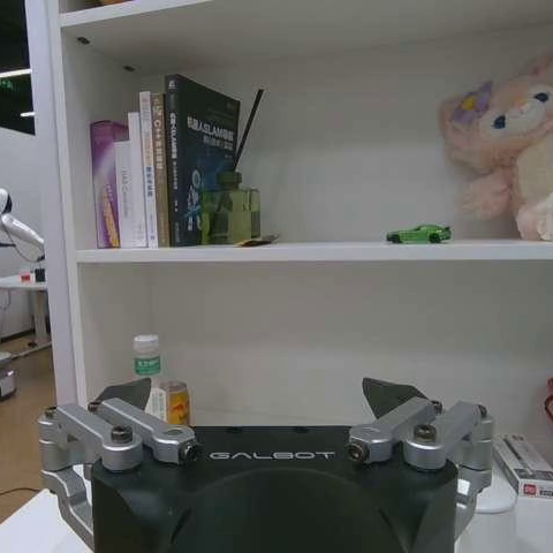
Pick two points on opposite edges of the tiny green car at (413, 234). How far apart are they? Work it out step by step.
Physical size: about 8.1 cm
Endpoints: (386, 235), (450, 233)
Size in the image = sqrt((450 - 386)^2 + (235 - 233)^2) = 64 px
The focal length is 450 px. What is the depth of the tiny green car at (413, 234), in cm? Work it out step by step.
Distance = focal length * physical size / size in the image = 450 * 8.1 / 64 = 57.0 cm
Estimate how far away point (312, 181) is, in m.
0.816
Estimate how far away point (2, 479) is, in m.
2.066
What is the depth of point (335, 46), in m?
0.754
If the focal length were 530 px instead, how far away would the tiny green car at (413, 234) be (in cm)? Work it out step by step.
Distance = focal length * physical size / size in the image = 530 * 8.1 / 64 = 67.1 cm
